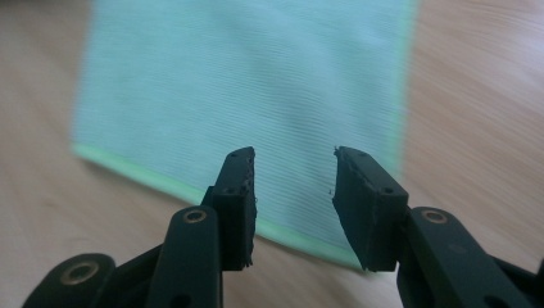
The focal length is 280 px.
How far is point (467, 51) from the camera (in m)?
0.167
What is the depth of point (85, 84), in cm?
18.4
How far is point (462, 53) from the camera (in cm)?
16.7
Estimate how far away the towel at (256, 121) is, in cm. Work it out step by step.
Real span ~ 19.8 cm
Edges: (76, 105), (403, 135)
Apparent span = sqrt((403 - 76)**2 + (135 - 105)**2) = 328 px
Distance = focal length * real span / apparent span = 280 * 19.8 / 328 = 16.9 cm
